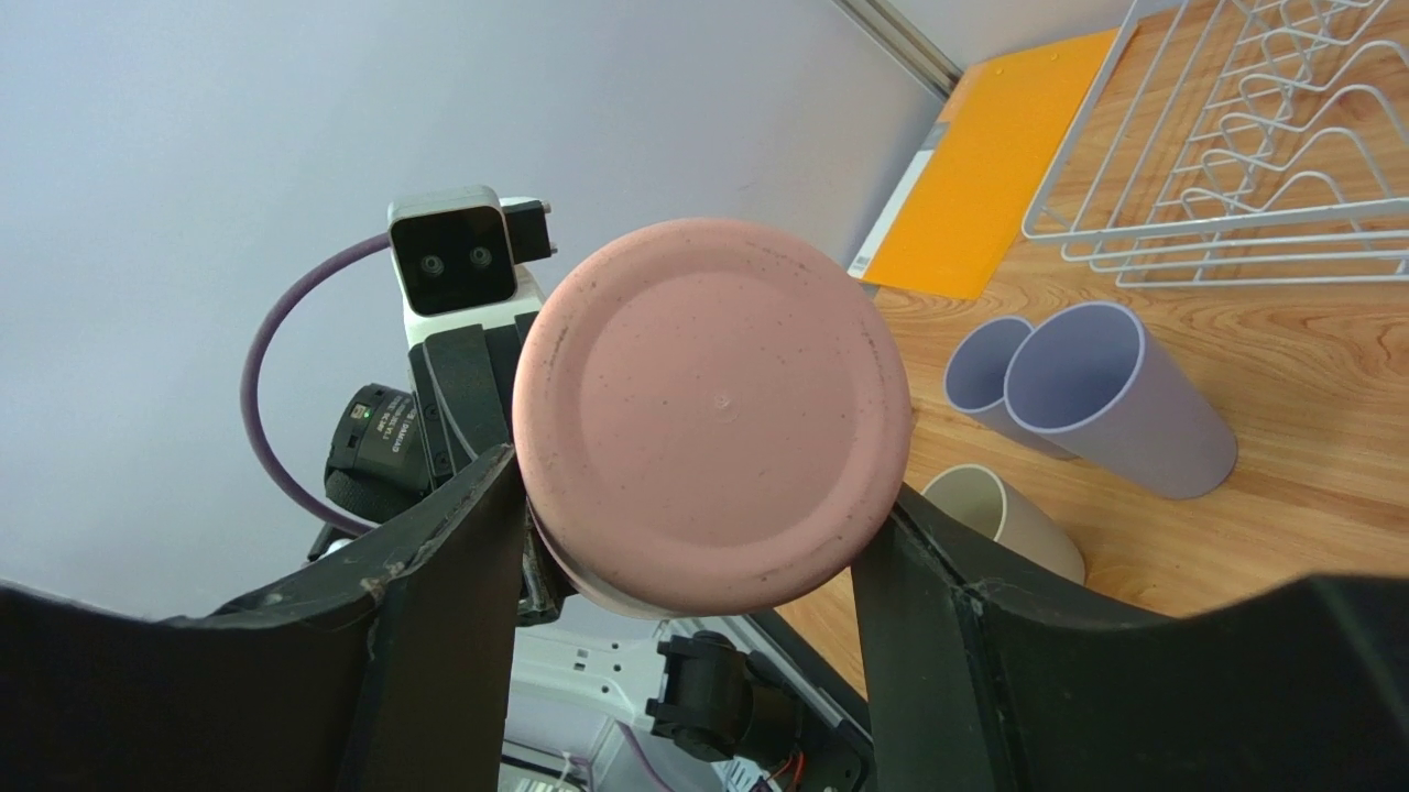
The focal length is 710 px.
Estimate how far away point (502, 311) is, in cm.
28.0
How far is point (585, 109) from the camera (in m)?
0.804
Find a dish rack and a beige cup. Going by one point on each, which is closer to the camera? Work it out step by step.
Dish rack: at (1211, 223), depth ≈ 43.3 cm
Beige cup: at (965, 491), depth ≈ 49.3 cm
Comparison: 43.3 < 49.3
Closer: dish rack
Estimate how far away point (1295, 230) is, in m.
0.472
